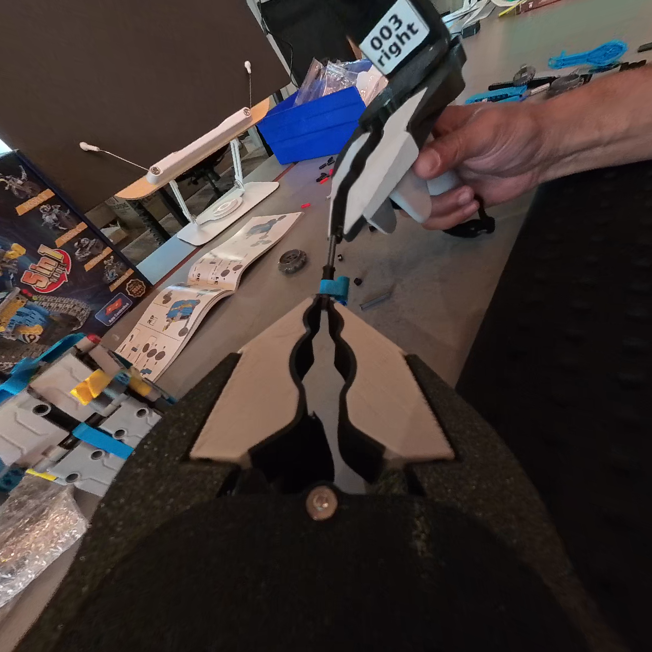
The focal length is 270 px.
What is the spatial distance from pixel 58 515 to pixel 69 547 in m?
0.035

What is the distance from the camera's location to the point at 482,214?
24.0 cm

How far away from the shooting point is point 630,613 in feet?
0.306

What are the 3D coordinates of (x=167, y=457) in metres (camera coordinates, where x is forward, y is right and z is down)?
(0.063, -0.037, 0.030)

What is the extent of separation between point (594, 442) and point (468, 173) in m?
0.202

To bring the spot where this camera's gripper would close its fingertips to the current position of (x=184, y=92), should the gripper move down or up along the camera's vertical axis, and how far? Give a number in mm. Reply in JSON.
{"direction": "up", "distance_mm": 361}

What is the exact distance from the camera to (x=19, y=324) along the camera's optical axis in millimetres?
349

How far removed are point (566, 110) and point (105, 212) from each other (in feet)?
14.433

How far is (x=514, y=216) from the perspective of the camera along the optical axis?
26.6 cm

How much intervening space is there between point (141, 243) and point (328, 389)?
357.6cm

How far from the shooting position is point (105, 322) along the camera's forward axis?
432 mm

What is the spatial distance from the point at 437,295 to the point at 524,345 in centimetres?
8.6

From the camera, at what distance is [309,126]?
55.9cm

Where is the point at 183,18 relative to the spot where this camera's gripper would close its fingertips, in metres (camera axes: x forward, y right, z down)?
(0.277, -0.223, -0.468)

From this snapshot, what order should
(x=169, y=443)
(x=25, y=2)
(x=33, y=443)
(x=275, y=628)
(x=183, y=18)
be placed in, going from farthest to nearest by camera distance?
(x=183, y=18) → (x=25, y=2) → (x=33, y=443) → (x=169, y=443) → (x=275, y=628)

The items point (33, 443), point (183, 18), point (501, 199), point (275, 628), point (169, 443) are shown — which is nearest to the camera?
point (275, 628)

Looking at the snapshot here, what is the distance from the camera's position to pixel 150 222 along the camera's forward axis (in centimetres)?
169.6

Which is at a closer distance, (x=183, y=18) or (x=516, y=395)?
(x=516, y=395)

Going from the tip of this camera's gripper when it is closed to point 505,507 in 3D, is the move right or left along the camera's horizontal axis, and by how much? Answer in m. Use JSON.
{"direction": "right", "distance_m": 0.036}

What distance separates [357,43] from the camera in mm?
197

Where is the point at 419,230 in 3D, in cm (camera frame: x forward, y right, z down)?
(31.0, 10.6, -10.8)

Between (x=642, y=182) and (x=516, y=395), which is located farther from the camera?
(x=642, y=182)

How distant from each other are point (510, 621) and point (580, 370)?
153 millimetres

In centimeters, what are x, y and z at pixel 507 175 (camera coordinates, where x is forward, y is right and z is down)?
(21.4, 14.2, -11.8)

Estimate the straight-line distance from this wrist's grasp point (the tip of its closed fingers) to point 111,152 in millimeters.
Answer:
474

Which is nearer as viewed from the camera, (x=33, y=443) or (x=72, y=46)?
(x=33, y=443)

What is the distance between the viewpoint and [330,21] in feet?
4.679
